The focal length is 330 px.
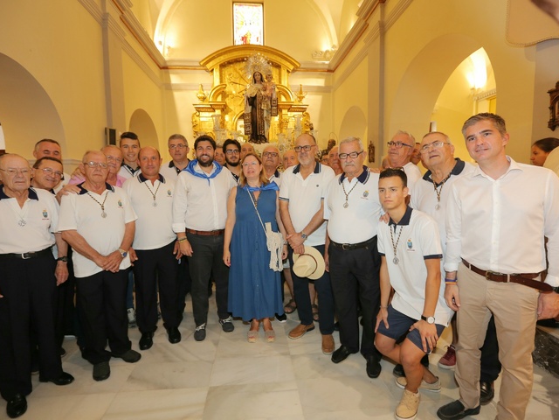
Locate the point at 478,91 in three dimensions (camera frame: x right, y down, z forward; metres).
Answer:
(5.66, -3.37, 9.27)

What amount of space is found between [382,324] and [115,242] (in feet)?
7.01

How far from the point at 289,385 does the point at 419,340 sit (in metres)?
1.03

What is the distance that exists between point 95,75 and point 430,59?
20.4 feet

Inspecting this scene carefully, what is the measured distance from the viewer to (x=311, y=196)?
118 inches

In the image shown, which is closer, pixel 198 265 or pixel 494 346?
pixel 494 346

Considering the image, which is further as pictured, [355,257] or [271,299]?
[271,299]

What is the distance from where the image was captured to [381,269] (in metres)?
2.32

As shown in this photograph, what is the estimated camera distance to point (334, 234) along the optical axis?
102 inches

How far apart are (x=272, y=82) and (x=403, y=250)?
8771 millimetres

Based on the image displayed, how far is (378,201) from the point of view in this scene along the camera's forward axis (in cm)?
251

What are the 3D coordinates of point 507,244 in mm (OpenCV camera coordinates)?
(1226, 186, 1746)

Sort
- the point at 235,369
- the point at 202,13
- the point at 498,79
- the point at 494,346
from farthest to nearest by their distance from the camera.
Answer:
1. the point at 202,13
2. the point at 498,79
3. the point at 235,369
4. the point at 494,346

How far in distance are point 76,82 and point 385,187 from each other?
5.51 meters

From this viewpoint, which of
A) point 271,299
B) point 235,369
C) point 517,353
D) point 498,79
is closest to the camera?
point 517,353

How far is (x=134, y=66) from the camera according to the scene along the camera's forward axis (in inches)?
337

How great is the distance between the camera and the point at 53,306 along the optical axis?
2418 mm

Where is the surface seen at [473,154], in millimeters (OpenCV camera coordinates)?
(1076, -307, 1801)

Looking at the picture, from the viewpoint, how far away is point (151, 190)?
3031 millimetres

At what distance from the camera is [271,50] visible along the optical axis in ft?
36.5

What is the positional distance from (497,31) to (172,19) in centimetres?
1086

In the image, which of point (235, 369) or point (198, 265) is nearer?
point (235, 369)

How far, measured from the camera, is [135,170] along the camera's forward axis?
150 inches
